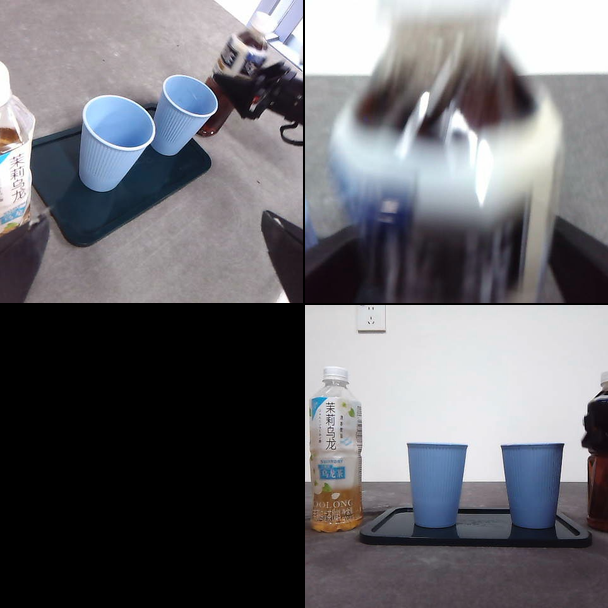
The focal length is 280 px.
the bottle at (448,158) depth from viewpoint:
6.1 in.
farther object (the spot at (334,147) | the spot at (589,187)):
The spot at (334,147).
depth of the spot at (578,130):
15.1 in.
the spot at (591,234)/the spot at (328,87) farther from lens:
The spot at (328,87).
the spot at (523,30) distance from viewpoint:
19.9 in.
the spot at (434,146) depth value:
6.3 in.
